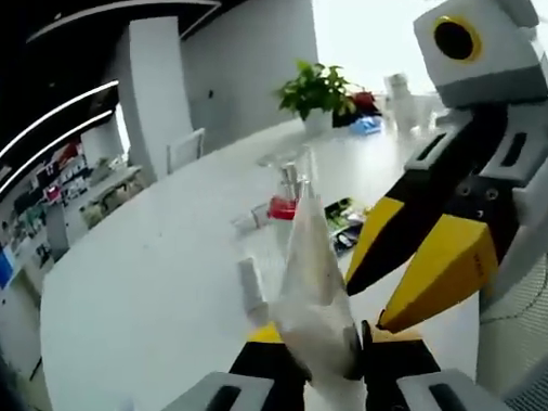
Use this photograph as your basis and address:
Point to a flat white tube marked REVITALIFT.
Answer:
(309, 281)

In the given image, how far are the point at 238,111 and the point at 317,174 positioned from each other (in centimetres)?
262.1

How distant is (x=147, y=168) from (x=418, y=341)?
2.924 metres

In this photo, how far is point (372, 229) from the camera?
0.102 metres

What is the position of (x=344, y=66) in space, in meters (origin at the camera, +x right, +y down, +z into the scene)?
(0.644, -1.457, 1.991)

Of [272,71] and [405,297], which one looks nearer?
[405,297]

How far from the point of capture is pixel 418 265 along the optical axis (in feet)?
0.213

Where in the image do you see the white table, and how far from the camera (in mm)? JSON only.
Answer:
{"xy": [164, 281], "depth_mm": 341}

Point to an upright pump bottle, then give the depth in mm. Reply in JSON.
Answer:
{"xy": [284, 200], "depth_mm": 177}

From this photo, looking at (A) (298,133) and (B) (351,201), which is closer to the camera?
(B) (351,201)

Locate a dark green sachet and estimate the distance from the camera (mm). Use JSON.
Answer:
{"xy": [341, 227], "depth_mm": 341}

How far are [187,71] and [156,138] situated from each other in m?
1.396

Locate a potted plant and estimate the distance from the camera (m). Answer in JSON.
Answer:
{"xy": [315, 90], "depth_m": 0.917}

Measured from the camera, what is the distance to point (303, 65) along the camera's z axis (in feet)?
3.139

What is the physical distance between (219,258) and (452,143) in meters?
0.346

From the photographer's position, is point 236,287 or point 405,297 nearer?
point 405,297

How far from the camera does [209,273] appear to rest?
1.086 ft

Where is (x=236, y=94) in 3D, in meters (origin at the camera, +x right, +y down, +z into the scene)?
(-0.548, -1.425, 2.738)

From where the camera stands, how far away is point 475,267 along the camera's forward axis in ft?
0.170

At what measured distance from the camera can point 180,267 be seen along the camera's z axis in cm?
36.6

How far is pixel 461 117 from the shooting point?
0.304 ft

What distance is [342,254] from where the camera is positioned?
0.961ft
